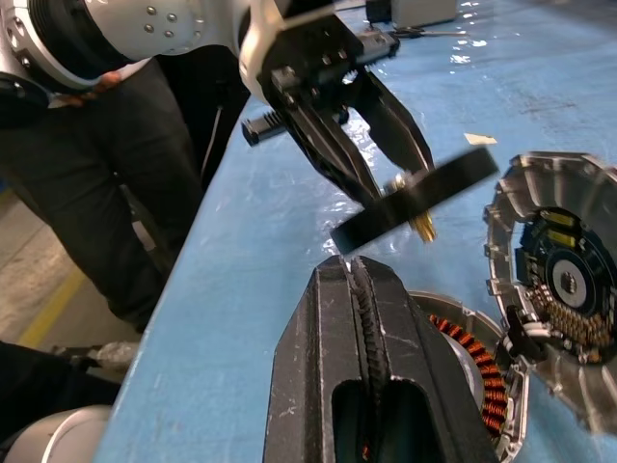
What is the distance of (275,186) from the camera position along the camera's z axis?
0.377m

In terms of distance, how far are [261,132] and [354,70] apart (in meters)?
0.060

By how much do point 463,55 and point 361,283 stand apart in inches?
24.73

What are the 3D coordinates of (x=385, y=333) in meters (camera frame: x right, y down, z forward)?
(0.014, 0.018, 0.067)

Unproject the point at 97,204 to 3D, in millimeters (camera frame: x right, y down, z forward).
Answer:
(-465, -67, 841)

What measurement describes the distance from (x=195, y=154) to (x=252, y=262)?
656 mm

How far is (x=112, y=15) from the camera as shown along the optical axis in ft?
0.722

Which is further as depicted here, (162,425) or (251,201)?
(251,201)

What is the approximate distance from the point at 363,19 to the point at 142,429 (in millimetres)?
947

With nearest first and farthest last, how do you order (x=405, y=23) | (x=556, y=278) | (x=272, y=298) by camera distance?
1. (x=556, y=278)
2. (x=272, y=298)
3. (x=405, y=23)

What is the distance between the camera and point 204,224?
1.137 feet

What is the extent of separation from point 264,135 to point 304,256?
0.117 meters

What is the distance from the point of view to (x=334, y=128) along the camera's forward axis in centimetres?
17.4

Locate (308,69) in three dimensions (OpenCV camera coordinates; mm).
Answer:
(2, -79, 179)

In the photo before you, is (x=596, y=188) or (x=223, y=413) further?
(x=223, y=413)

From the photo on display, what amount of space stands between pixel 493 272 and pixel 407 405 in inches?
5.17

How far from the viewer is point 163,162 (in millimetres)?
823

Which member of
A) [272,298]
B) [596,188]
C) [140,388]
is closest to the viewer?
[596,188]

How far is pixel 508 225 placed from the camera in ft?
0.517

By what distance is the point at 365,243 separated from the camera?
0.479 feet

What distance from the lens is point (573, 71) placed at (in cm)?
46.5

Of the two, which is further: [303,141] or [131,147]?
[131,147]

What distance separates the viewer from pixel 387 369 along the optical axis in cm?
6.2
